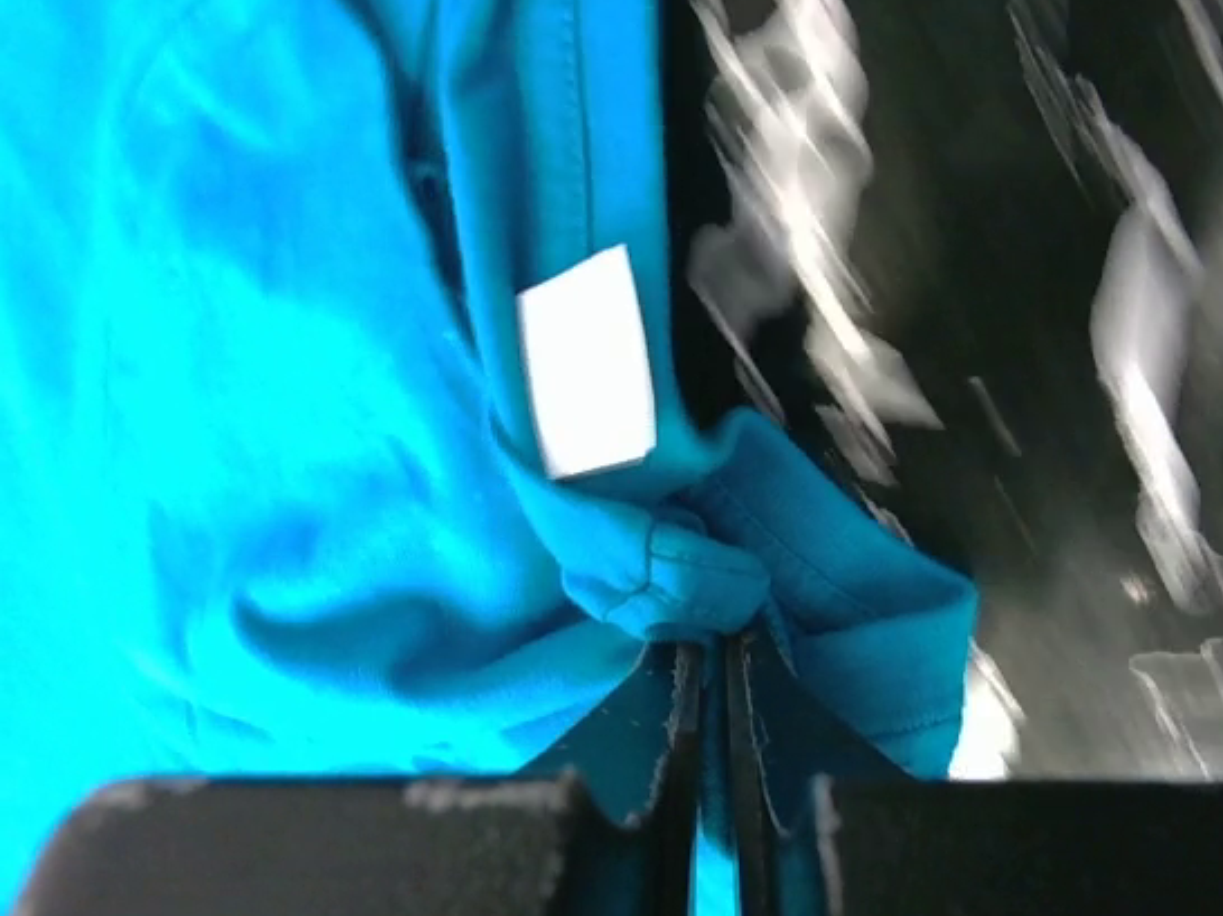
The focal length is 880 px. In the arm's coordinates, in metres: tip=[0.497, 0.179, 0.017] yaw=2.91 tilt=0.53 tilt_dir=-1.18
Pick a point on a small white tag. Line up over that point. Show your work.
Small white tag: at (585, 339)
Going straight down, the gripper lands at: (722, 614)
Offset right in the image ≈ -0.017 m
Offset up in the image ≈ 0.049 m
Image right, in the arm's axes = (cos(yaw), sin(yaw)) = (cos(2.91), sin(2.91)) = (-0.973, 0.230)
Image up, in the arm's axes = (-sin(yaw), cos(yaw)) = (-0.230, -0.973)
Move = offset right · image right + offset up · image up = -0.017 · (-0.973, 0.230) + 0.049 · (-0.230, -0.973) = (0.005, -0.052) m
Target = tip + move = (0.497, 0.179) + (0.005, -0.052) = (0.502, 0.127) m
Length of the move = √(0.005² + (-0.052)²) = 0.052 m
Already lined up (within 0.02 m)? 0.052 ≥ 0.02, so no
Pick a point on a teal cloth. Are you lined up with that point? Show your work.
Teal cloth: at (296, 556)
Going straight down, the gripper lands at: (722, 614)
Offset right in the image ≈ -0.086 m
Offset up in the image ≈ 0.000 m
Image right, in the arm's axes = (cos(yaw), sin(yaw)) = (cos(2.91), sin(2.91)) = (-0.973, 0.230)
Image up, in the arm's axes = (-sin(yaw), cos(yaw)) = (-0.230, -0.973)
Move = offset right · image right + offset up · image up = -0.086 · (-0.973, 0.230) + 0.000 · (-0.230, -0.973) = (0.084, -0.020) m
Target = tip + move = (0.497, 0.179) + (0.084, -0.020) = (0.581, 0.159) m
Length of the move = √(0.084² + (-0.020)²) = 0.086 m
Lined up (within 0.02 m)? 0.086 ≥ 0.02, so no
